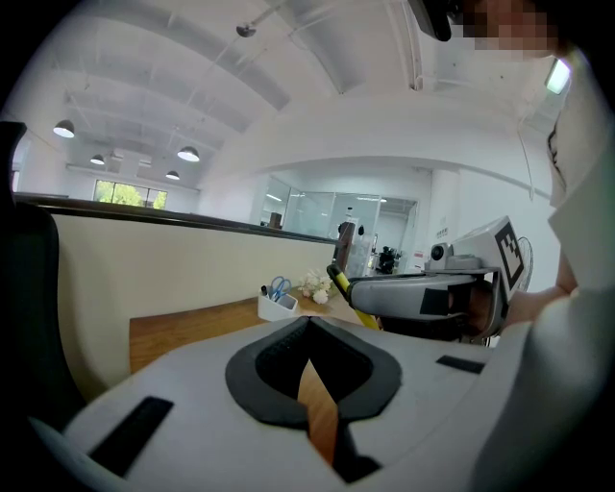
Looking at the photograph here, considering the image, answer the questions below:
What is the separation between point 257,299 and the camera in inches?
21.69

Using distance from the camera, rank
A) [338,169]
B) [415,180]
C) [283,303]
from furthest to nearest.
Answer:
[338,169], [415,180], [283,303]

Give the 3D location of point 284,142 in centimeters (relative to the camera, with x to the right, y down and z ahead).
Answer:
(-44.9, -196.9, 241.0)

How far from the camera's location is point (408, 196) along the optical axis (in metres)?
2.83

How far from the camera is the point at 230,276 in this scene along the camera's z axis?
0.47 metres

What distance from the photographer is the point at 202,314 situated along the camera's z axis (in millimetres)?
359

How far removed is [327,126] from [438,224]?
2.38m

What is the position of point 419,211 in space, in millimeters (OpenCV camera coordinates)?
(2438, -745, 2696)

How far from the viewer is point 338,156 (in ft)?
6.05

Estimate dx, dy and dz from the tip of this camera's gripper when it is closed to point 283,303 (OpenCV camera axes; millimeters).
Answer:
(-96, 154, 389)

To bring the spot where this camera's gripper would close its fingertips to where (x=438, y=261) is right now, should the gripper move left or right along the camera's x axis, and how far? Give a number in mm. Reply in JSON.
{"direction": "right", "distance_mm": 140}

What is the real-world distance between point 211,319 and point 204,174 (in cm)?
602.0

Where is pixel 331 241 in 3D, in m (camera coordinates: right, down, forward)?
(0.187, -0.033, 1.191)

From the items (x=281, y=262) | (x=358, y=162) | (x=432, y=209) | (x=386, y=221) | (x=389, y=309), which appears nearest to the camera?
(x=389, y=309)

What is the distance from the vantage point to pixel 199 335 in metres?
0.28

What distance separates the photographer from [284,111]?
8.178 feet

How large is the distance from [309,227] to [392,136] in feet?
10.15

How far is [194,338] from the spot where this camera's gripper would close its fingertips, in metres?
0.37

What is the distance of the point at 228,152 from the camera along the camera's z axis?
3553mm

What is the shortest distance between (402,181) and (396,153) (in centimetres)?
187.1

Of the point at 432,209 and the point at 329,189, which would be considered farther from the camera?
the point at 329,189

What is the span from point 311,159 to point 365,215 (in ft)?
6.76

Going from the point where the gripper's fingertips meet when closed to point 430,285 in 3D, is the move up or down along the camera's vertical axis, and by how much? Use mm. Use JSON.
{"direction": "up", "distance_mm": 24}

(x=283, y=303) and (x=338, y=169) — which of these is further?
(x=338, y=169)

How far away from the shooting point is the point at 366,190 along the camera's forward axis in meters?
3.33

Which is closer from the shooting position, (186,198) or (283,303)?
(283,303)

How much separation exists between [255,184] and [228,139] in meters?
2.21
